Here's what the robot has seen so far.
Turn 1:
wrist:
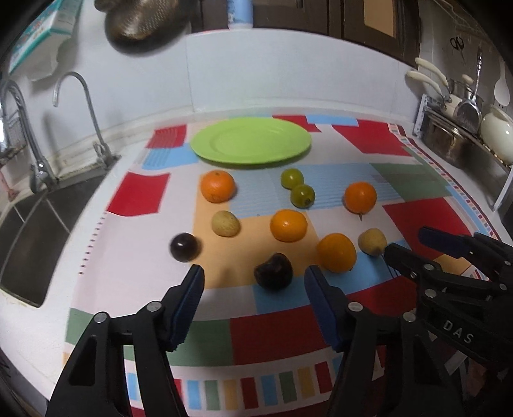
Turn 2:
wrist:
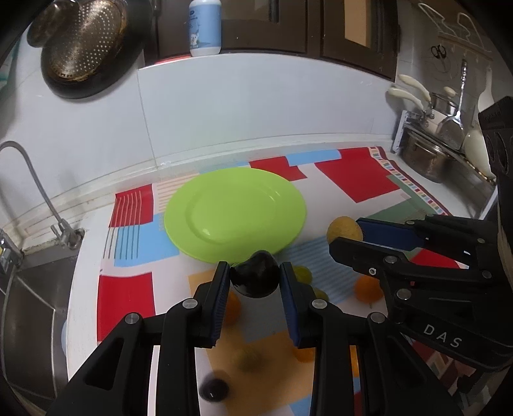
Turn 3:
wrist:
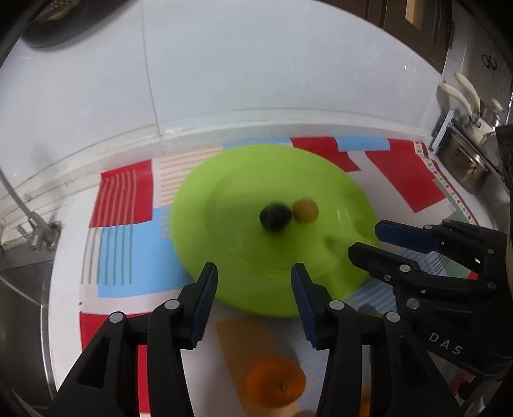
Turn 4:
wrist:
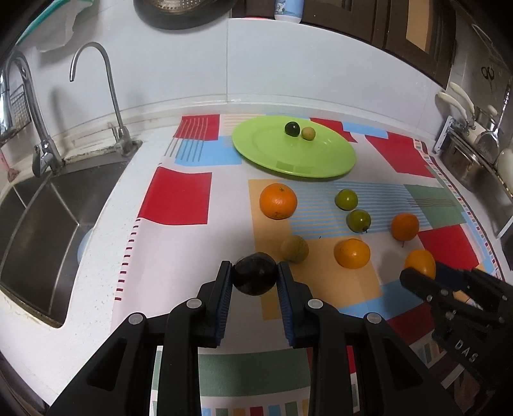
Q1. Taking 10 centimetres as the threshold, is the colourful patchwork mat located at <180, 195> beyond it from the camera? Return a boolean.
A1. True

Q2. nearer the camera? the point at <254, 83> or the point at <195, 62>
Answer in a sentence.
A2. Measured from the camera, the closer of the point at <254, 83> and the point at <195, 62> is the point at <195, 62>.

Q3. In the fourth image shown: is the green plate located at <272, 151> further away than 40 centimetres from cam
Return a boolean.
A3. False

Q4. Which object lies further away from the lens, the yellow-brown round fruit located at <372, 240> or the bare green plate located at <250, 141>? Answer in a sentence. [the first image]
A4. Comparing the yellow-brown round fruit located at <372, 240> with the bare green plate located at <250, 141>, the object at greater depth is the bare green plate.

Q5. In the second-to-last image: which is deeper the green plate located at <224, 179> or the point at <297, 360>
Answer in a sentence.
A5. Between the green plate located at <224, 179> and the point at <297, 360>, the one lying at greater depth is the green plate located at <224, 179>.

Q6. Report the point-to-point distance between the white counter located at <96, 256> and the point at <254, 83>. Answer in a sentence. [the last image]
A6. Going straight from the white counter located at <96, 256> to the point at <254, 83> covers 42.7 centimetres.

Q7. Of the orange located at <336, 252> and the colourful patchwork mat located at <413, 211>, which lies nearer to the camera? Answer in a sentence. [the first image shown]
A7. Looking at the orange located at <336, 252> and the colourful patchwork mat located at <413, 211>, the camera sits closer to the orange.

